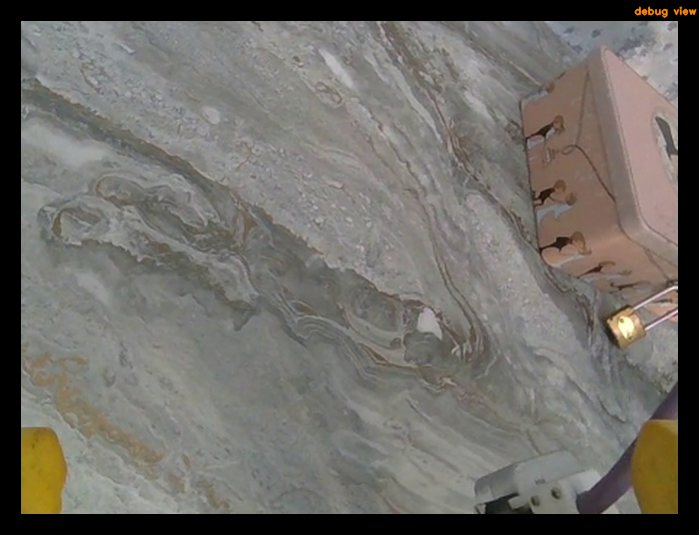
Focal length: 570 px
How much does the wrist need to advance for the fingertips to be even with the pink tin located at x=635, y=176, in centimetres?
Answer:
33.4 cm
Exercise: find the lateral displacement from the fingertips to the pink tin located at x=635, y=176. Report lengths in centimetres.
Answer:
right by 21.7 cm
